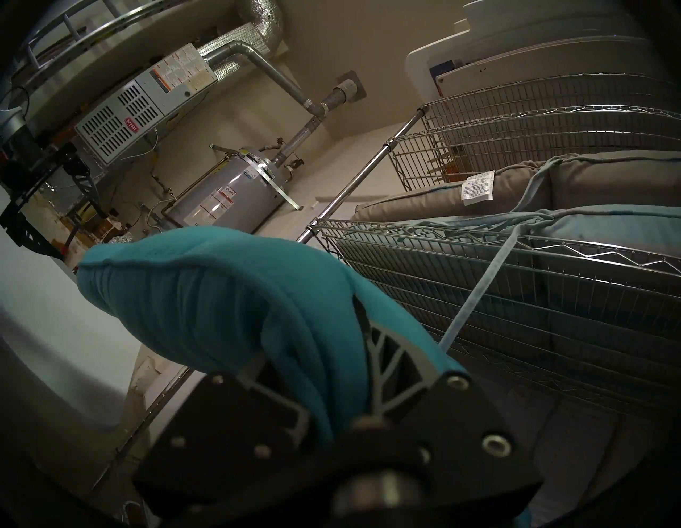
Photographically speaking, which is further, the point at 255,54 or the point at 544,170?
the point at 255,54

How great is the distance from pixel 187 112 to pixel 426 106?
204.5cm

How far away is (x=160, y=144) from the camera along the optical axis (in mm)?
2111

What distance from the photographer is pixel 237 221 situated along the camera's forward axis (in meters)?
2.176

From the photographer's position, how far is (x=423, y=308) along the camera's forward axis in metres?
0.658

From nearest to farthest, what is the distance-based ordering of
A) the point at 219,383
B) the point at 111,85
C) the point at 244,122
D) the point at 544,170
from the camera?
the point at 219,383
the point at 544,170
the point at 111,85
the point at 244,122

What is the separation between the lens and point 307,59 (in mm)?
2479

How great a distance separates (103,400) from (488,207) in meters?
0.731

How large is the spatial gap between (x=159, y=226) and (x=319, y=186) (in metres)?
1.396

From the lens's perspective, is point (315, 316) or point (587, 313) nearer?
point (315, 316)

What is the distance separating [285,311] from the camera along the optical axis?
90mm

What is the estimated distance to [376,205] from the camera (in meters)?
0.666

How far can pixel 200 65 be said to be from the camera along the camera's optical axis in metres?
1.634

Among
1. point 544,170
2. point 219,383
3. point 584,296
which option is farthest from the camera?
point 544,170

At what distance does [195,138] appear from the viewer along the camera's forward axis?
2302mm

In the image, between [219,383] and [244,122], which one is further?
[244,122]

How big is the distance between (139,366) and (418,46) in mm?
3238

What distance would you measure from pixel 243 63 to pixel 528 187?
249.5cm

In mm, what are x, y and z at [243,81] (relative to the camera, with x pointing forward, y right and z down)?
(2475, -984, -1837)

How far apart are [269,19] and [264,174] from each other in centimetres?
146.5

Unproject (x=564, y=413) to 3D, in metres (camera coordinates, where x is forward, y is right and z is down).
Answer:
(0.508, 0.565, 0.389)

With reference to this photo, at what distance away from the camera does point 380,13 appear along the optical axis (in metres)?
1.732

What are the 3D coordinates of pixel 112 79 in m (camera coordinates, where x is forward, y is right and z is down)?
(1.555, -1.777, -1.403)
